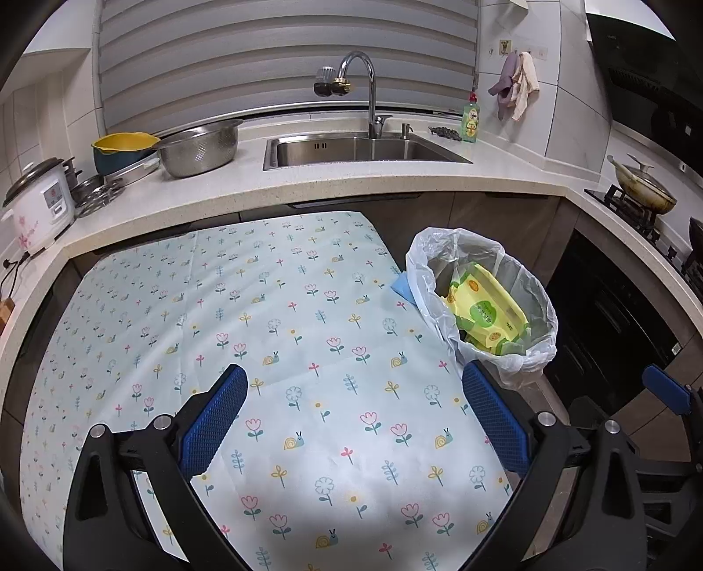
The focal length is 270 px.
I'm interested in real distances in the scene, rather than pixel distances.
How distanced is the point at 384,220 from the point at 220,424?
58.3 centimetres

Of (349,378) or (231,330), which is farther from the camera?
(231,330)

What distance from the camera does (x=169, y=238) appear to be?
1.578 ft

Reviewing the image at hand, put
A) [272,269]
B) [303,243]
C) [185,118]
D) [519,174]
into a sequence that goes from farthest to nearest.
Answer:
[185,118], [519,174], [303,243], [272,269]

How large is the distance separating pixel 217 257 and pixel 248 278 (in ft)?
0.31

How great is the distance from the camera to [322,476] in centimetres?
18.8

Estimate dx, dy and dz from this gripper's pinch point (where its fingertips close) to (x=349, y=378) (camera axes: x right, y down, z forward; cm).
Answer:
(-0.3, 6.0, 13.3)

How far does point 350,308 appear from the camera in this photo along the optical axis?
0.33 m

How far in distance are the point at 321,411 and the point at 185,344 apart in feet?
0.63

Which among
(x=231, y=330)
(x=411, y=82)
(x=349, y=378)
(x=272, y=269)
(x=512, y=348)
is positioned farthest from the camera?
(x=411, y=82)

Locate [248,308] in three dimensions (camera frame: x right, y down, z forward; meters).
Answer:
(-0.135, 0.031, 0.334)

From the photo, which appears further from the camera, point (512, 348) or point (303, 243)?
point (303, 243)

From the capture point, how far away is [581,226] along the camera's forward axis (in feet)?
2.19

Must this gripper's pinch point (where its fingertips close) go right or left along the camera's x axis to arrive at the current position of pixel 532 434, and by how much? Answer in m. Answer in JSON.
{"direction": "right", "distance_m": 0.055}

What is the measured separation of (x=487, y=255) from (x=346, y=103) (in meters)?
0.87

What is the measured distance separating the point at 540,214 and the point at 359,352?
2.787ft

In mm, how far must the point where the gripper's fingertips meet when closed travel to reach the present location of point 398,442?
140

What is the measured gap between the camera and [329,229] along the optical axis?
481mm

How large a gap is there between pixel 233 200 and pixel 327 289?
0.28m

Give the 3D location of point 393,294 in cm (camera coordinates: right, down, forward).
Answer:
(5.4, 1.2, 35.5)

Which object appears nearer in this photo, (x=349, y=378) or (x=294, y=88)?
(x=349, y=378)

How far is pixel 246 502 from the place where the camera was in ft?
0.53

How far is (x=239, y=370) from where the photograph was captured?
0.10 meters

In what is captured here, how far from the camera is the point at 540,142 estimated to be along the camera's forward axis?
73.3 cm

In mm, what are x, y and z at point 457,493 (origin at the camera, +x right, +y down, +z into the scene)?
(91, 180, 169)

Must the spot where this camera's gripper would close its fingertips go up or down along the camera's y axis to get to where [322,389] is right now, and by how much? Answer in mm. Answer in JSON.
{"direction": "down", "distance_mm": 69}

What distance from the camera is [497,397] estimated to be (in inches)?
3.15
